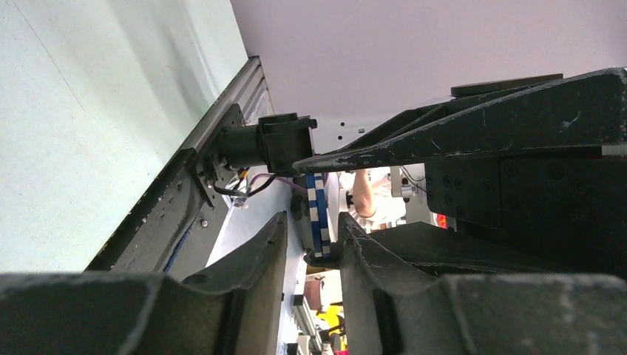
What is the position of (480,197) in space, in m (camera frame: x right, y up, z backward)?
(0.077, -0.009, -0.147)

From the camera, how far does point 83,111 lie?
26.0 centimetres

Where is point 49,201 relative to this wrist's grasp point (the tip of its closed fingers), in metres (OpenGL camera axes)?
(-0.189, 0.002, -0.075)

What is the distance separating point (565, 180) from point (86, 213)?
1.013ft

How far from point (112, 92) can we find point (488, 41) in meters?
0.684

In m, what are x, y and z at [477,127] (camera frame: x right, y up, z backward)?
(0.058, 0.018, -0.114)

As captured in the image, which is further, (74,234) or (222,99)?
(222,99)

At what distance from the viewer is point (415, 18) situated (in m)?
0.636

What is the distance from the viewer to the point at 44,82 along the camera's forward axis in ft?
0.755

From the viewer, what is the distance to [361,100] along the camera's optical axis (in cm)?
76.1

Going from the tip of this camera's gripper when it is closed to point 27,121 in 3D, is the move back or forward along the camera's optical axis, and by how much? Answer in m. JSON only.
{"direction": "forward", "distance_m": 0.067}

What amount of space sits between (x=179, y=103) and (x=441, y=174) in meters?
0.345

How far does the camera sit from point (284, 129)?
42.6 centimetres

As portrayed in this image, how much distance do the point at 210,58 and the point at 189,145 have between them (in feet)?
0.545

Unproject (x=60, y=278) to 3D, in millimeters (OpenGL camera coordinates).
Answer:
(-28, -11, -35)

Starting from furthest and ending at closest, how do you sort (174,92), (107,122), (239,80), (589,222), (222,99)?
(239,80), (222,99), (174,92), (107,122), (589,222)

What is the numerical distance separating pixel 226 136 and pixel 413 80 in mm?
462

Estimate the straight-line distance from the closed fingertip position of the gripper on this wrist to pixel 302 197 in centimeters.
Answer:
69.8

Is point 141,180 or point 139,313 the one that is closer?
point 139,313

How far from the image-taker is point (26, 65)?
0.219 m

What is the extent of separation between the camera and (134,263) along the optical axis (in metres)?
0.295

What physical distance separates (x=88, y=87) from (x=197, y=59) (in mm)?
211

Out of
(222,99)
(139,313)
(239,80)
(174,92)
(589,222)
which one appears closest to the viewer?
(139,313)

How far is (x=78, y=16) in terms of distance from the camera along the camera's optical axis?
264mm

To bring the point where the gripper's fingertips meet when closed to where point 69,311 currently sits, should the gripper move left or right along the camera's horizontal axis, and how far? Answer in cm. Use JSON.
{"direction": "left", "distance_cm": 2.4}

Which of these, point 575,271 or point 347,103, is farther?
point 347,103

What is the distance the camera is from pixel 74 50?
10.10 inches
